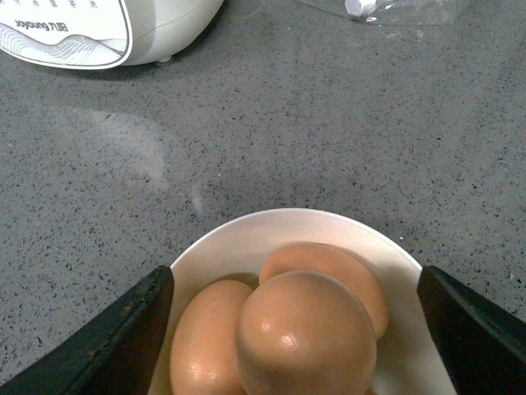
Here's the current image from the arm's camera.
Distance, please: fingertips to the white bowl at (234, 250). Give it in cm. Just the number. 4.6
